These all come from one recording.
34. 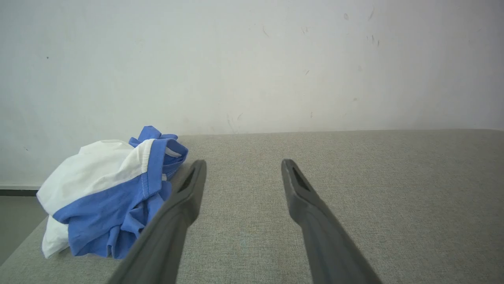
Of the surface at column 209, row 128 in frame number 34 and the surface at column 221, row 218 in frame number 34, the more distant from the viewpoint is the surface at column 209, row 128 in frame number 34.
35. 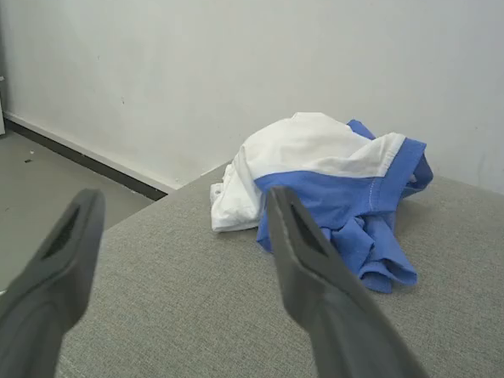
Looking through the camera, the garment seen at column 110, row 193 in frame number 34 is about 23.7 cm away.
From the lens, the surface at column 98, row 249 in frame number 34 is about 22.9 cm away.
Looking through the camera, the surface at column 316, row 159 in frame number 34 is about 36.7 cm away.
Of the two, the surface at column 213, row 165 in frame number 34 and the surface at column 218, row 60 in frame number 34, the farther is the surface at column 218, row 60 in frame number 34.
